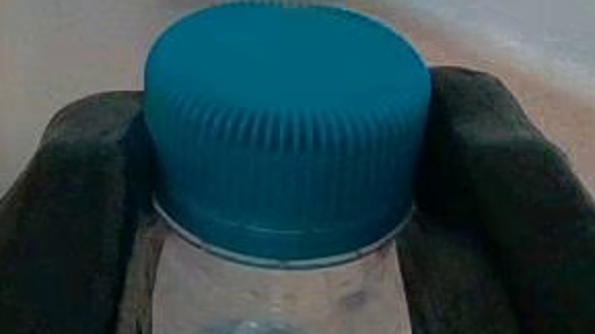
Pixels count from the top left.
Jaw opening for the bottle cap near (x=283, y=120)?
2.7 cm

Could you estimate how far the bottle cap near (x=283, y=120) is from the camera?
7.6 cm

